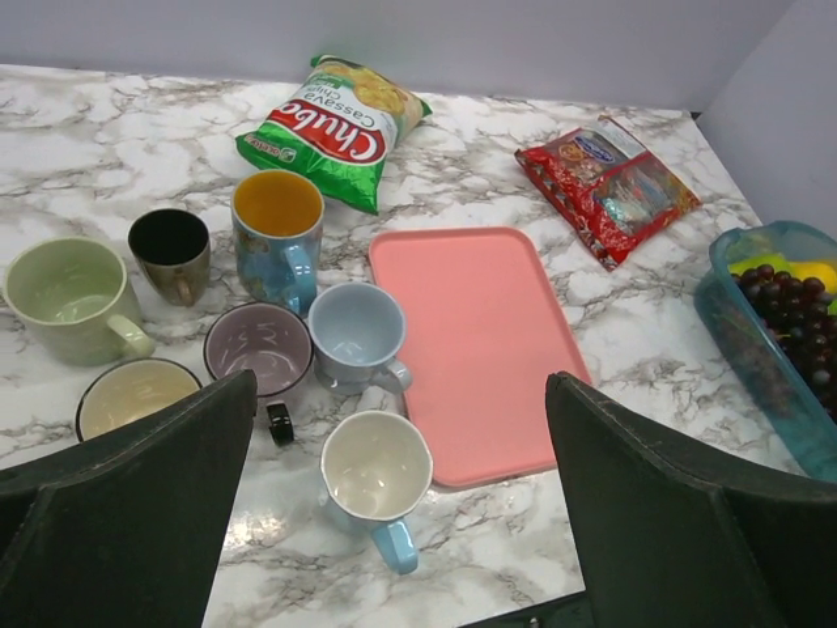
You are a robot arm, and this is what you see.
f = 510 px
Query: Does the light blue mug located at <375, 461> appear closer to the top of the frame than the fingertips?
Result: No.
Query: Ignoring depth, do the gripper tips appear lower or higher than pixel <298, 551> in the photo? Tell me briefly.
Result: The gripper tips are higher in the photo.
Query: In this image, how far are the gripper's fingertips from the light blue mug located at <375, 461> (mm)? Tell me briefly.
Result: 304 mm in a straight line.
